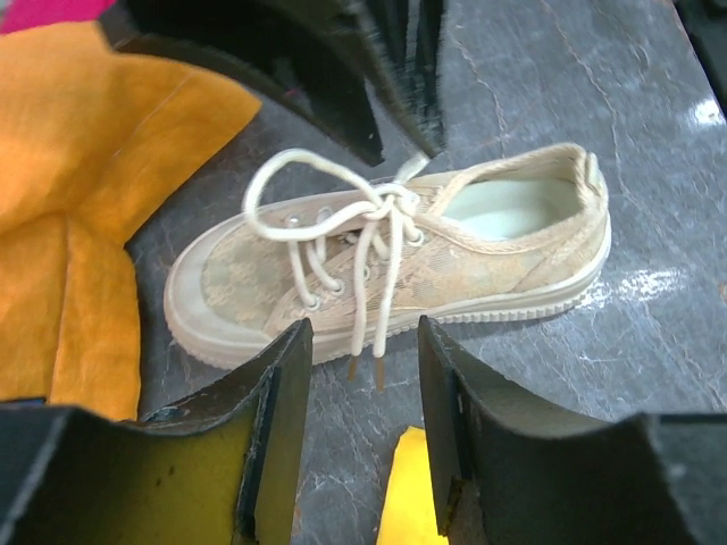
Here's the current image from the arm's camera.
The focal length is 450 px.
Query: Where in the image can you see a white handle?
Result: not found
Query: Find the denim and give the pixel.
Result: not in frame
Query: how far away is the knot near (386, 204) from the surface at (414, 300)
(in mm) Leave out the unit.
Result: 48
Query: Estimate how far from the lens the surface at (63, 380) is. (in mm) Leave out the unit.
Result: 228
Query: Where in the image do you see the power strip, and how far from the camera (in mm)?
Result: not in the image
